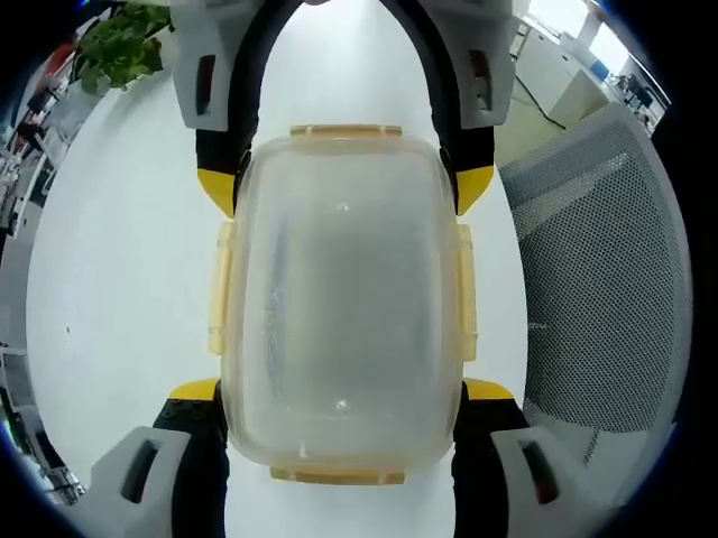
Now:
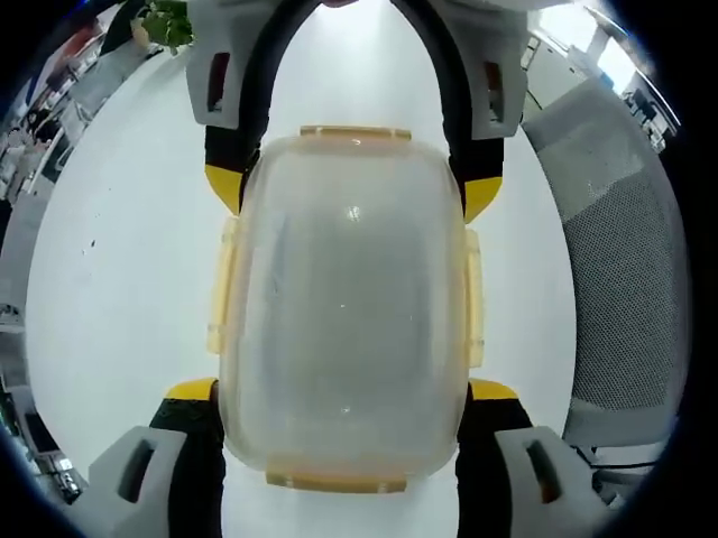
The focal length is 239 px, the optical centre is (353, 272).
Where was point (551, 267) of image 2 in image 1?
hidden
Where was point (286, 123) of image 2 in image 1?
[185, 228]
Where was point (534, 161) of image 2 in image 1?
[498, 233]
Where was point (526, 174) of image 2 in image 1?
[479, 262]
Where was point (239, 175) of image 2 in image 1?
moved
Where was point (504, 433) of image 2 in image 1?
on the gripper
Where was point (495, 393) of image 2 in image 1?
on the gripper
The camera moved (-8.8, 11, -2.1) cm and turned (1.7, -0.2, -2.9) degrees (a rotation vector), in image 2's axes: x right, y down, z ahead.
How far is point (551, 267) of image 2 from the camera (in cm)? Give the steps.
Same point in image 1: hidden, so can't triangulate
Depth by eye: about 16.6 cm
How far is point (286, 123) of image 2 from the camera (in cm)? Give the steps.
Same point in image 1: (185, 228)
Lens distortion: too large to triangulate
Depth by eye: about 20.6 cm
